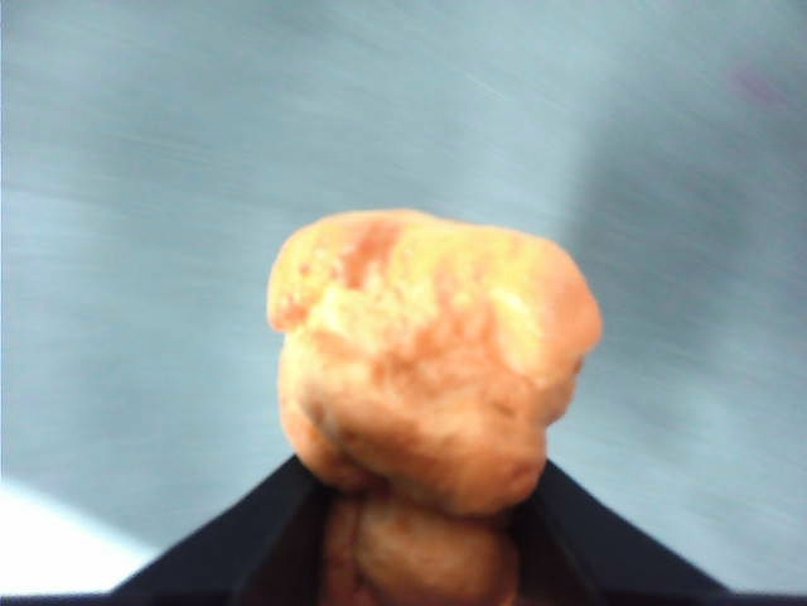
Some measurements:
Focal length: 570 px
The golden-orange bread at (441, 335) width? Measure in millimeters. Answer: 46 mm
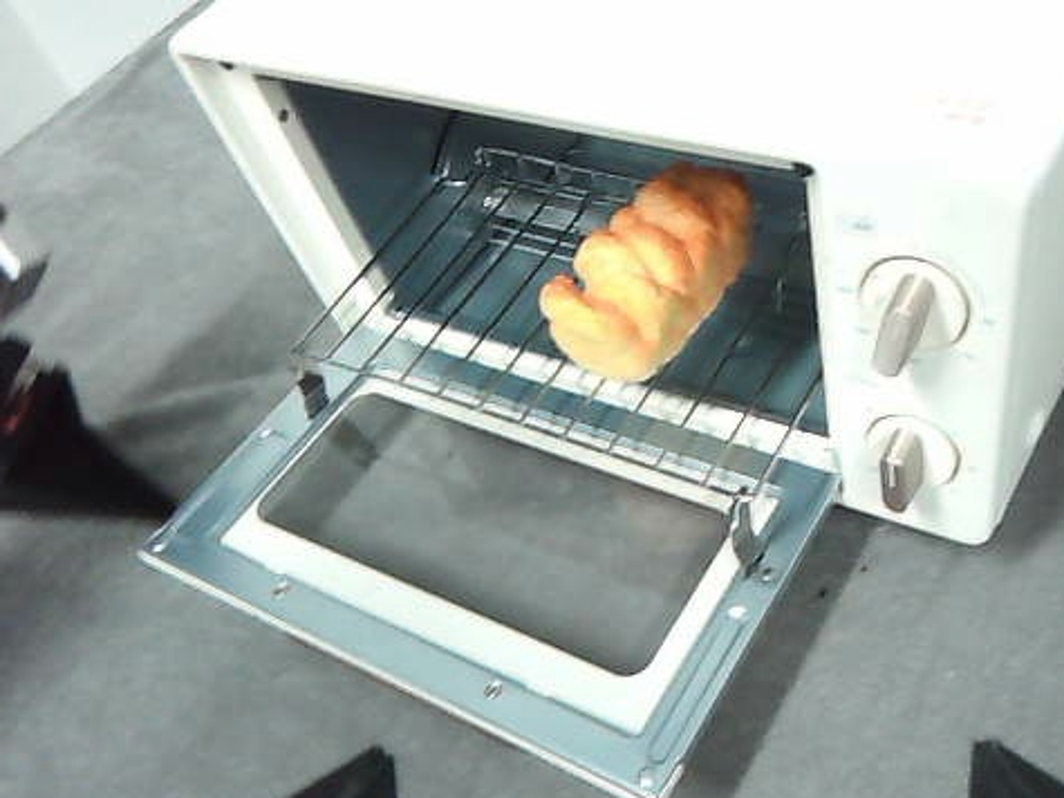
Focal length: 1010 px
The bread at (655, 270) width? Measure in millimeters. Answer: 55 mm
